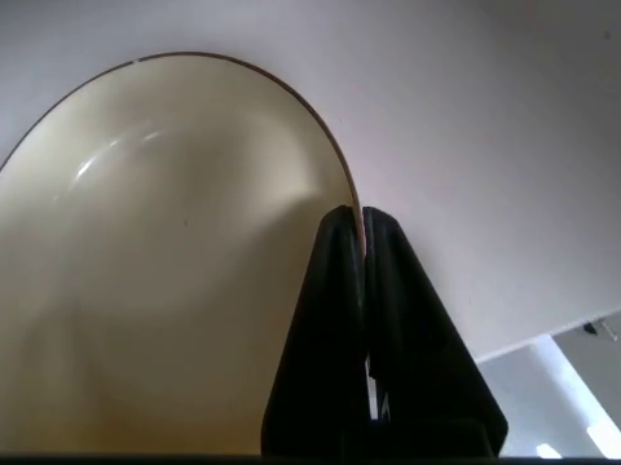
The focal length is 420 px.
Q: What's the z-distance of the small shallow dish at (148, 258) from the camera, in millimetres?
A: 181 millimetres
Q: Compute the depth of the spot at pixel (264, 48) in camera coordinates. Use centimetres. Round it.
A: 20 centimetres
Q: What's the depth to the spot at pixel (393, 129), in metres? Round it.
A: 0.18 metres
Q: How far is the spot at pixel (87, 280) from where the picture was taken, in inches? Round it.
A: 7 inches
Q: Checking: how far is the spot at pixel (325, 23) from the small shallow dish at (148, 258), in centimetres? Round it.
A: 13 centimetres
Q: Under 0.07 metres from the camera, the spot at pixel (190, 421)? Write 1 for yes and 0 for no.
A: 0
